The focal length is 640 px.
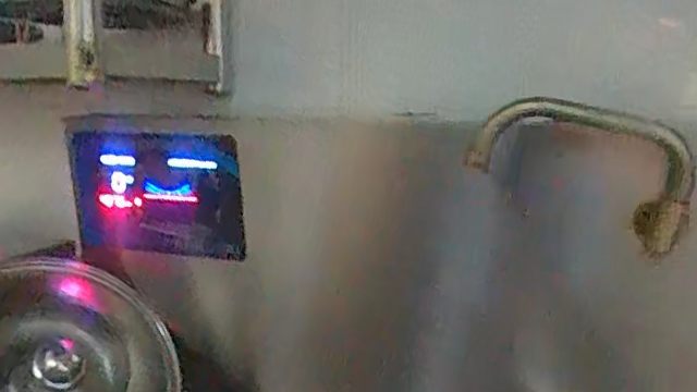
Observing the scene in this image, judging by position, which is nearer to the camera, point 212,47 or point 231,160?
point 231,160

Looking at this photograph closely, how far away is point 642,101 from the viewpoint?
1.560 feet

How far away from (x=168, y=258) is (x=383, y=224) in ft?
1.016

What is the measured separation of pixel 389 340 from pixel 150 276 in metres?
0.325

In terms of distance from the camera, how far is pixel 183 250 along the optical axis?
81.1 cm

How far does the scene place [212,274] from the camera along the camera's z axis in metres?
0.822

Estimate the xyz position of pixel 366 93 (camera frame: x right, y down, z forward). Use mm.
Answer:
(15, -84, 519)

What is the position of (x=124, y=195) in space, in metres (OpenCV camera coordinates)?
(-0.286, -0.001, 0.817)

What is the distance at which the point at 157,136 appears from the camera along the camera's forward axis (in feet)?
2.560

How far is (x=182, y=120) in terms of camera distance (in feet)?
2.500

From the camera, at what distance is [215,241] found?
79.0 centimetres

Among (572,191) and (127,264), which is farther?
(127,264)

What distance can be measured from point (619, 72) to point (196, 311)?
2.070ft

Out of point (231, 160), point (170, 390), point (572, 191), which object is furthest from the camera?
point (170, 390)

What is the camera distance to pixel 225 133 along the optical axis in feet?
2.461

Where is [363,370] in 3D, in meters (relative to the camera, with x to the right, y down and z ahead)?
(0.019, 0.231, 0.843)

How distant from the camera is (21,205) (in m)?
0.891

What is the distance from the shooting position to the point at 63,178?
0.860 meters

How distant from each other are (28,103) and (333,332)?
50.5 cm

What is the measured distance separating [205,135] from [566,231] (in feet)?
1.382

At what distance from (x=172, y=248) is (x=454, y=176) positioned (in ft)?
1.395

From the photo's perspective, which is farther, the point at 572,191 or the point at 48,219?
the point at 48,219

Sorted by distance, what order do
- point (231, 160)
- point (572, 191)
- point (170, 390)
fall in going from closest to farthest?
point (572, 191), point (231, 160), point (170, 390)
